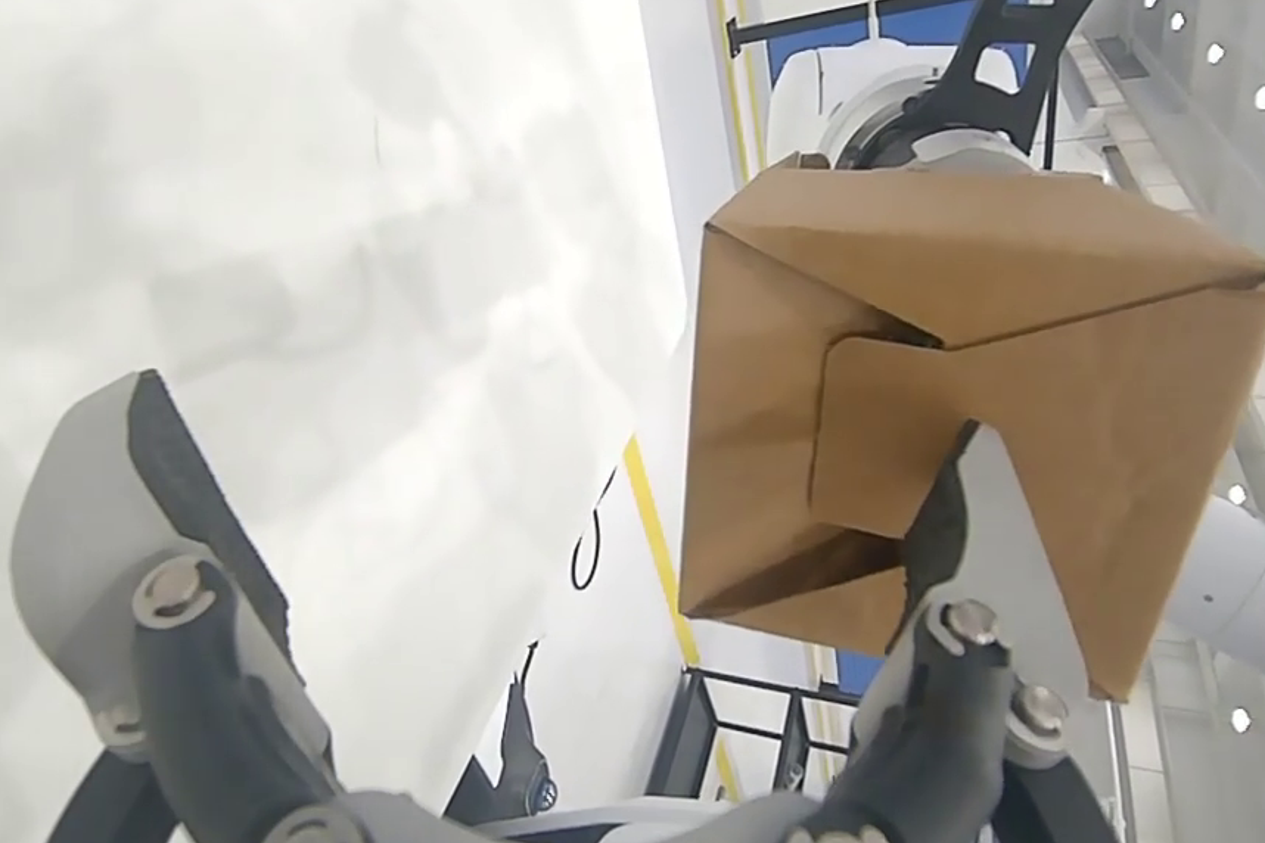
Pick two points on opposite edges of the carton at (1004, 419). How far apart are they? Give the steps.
Real span ≈ 8.9 cm
Edges: (695, 361), (1220, 460)
Span in pixels = √((1220 - 695)² + (460 - 361)²) = 534 px
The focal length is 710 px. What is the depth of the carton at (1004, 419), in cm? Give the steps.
Distance = focal length × real span / span in pixels = 710 × 8.9 / 534 = 11.8 cm
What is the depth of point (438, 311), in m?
0.339
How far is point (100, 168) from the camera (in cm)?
19.5
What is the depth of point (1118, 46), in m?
5.913
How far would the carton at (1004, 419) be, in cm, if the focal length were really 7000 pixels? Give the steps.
Distance = focal length × real span / span in pixels = 7000 × 8.9 / 534 = 116.7 cm
